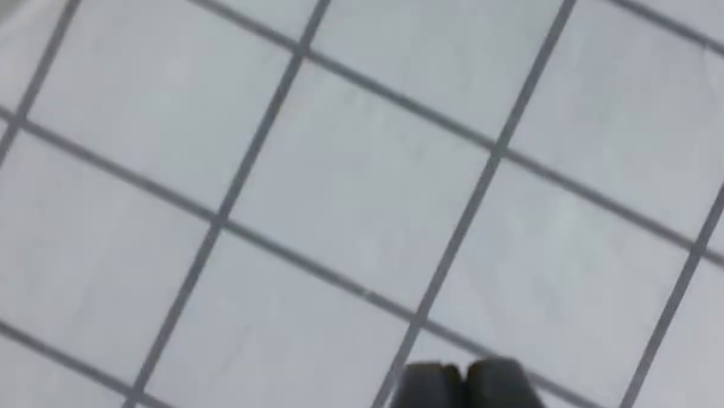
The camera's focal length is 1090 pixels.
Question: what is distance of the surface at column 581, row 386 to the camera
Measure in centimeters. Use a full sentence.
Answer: The estimated depth of the surface at column 581, row 386 from the camera is 23.7cm.

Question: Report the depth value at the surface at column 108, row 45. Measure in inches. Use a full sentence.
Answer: Seen from the camera, the surface at column 108, row 45 lies at a depth of 9.5in.

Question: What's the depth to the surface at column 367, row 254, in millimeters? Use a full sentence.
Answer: The surface at column 367, row 254 lies at roughly 240mm from the camera.

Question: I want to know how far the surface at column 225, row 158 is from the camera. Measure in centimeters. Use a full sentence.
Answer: In camera coordinates, the surface at column 225, row 158 has a depth of 24.2cm.

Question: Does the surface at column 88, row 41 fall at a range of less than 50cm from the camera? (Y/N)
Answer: Y

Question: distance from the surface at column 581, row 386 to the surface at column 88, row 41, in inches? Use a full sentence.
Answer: The estimated distance from the surface at column 88, row 41 to the surface at column 581, row 386 is 5.2in.

